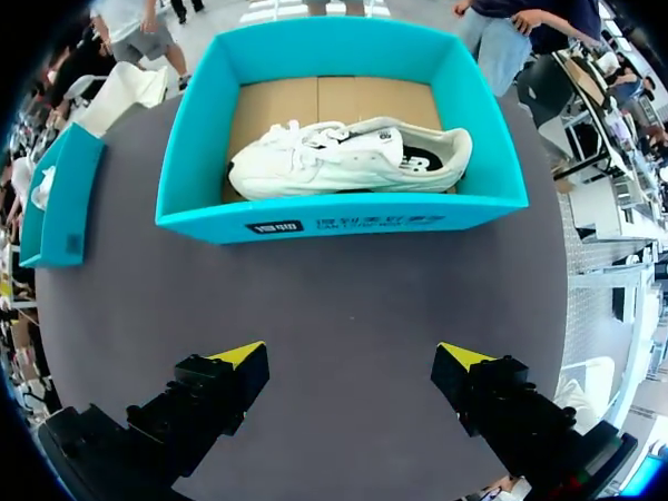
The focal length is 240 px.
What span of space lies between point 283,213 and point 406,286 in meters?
0.20

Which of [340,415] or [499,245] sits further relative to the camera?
[499,245]

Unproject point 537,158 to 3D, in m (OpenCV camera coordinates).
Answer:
(0.449, -0.218, 0.348)

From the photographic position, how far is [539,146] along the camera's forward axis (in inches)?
13.94

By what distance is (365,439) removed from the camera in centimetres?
27.9

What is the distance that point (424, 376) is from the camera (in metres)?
0.29

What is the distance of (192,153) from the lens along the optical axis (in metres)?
0.22

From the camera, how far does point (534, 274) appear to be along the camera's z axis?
31.6 cm

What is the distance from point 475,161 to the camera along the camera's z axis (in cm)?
26.2

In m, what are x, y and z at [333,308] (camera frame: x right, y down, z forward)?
(-0.001, 0.077, 0.302)

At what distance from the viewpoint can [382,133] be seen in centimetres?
22.3

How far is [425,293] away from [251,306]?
24.3cm

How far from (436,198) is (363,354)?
0.737ft

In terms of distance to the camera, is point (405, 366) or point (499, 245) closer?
point (405, 366)

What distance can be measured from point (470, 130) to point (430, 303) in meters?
0.26

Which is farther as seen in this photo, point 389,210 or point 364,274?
point 364,274

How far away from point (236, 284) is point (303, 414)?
21.4 cm

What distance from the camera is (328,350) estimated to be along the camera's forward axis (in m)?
0.30

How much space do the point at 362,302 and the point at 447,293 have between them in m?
0.13

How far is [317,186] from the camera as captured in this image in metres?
0.24

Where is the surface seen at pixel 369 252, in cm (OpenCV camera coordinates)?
(4.7, 0.2, 31.2)
